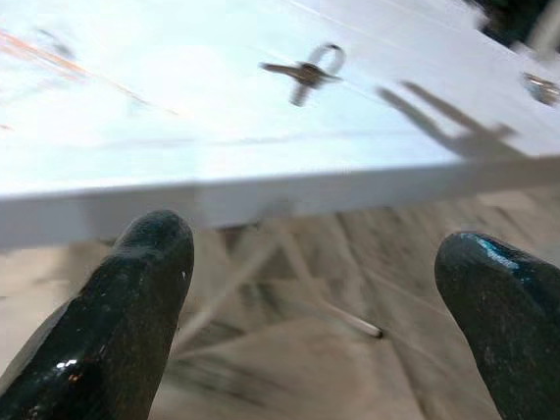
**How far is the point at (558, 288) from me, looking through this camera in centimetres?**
Looks like 6.7 cm.

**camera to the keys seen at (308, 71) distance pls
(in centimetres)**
Around 30.6 cm.

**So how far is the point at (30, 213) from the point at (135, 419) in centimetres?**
~15.3 cm

